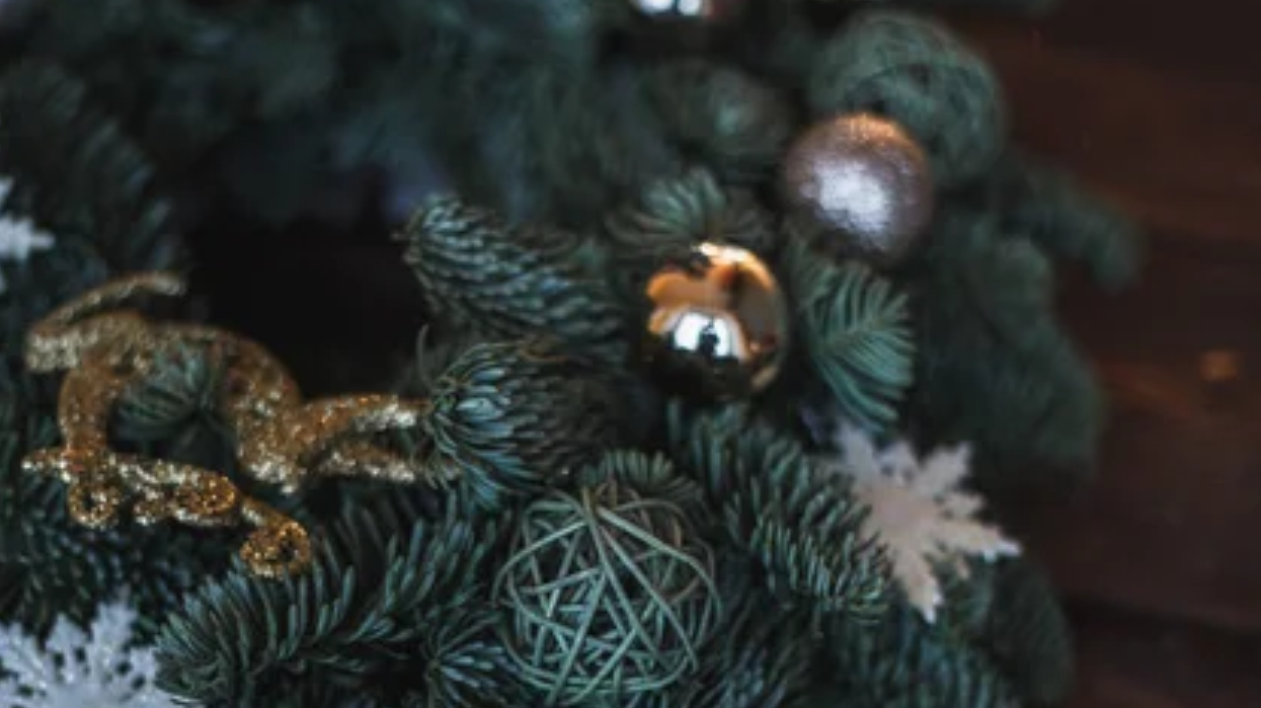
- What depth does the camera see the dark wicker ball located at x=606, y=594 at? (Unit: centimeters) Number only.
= 59.1
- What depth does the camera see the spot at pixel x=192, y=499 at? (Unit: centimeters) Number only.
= 61.9
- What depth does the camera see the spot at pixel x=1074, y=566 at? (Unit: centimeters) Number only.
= 78.5
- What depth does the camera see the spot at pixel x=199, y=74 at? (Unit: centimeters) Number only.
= 76.9
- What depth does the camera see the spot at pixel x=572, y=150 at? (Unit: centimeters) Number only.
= 75.0
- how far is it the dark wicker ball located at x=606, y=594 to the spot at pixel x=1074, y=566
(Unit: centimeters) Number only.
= 24.2
